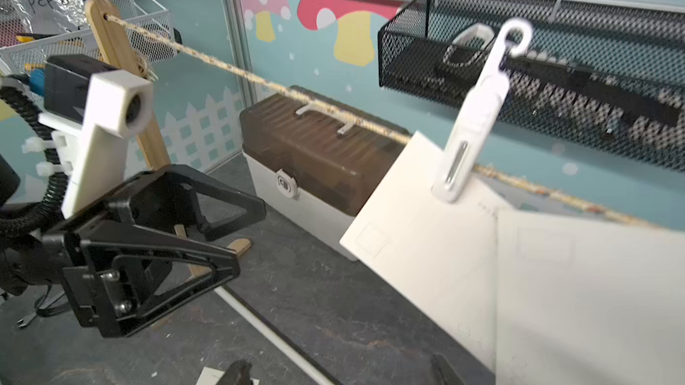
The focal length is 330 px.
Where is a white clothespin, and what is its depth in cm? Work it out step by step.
Location: (485, 98)
Opposite edges: (464, 101), (497, 116)
Apparent size = √((497 − 464)² + (116 − 101)²) = 36 px
Physical size ≈ 1.5 cm
Distance = focal length × physical size / apparent size = 330 × 1.5 / 36 = 13.8 cm
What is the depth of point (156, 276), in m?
0.212
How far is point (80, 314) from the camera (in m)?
0.208
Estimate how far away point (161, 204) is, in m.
0.254
